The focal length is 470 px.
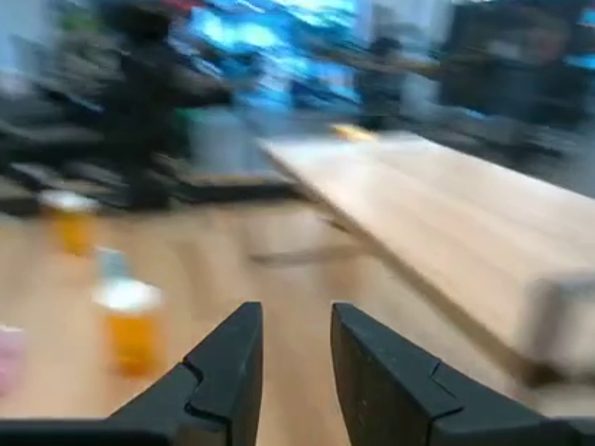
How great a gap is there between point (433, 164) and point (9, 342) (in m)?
0.406

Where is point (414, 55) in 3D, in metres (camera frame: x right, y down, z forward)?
(1.010, -1.452, 4.221)

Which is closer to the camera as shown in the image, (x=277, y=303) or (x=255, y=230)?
(x=277, y=303)

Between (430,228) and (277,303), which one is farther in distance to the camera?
(277,303)

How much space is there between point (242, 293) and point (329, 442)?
0.672 feet

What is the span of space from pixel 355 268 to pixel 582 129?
4.448m

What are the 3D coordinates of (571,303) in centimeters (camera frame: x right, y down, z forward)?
(11.8, 3.5, 21.2)

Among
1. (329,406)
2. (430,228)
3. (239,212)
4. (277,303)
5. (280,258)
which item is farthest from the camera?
(239,212)

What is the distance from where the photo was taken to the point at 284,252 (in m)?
0.584

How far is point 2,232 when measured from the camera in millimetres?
592

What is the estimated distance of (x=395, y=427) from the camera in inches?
2.75

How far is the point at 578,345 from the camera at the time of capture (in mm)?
186

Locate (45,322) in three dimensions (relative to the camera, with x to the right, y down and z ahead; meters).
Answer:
(-0.235, 0.092, 0.415)

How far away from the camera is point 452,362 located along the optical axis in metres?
0.405

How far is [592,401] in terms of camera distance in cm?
37.6

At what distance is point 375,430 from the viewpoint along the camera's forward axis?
3.08 inches

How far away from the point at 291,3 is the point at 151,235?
350.5 centimetres

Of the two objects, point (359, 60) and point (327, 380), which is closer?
point (327, 380)

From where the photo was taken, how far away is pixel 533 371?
0.572 ft

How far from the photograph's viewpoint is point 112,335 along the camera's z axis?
1.151 ft

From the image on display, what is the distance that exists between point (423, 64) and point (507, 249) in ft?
14.276

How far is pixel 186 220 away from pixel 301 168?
0.320 m

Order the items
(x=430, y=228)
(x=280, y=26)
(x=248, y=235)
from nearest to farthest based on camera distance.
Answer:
1. (x=430, y=228)
2. (x=248, y=235)
3. (x=280, y=26)
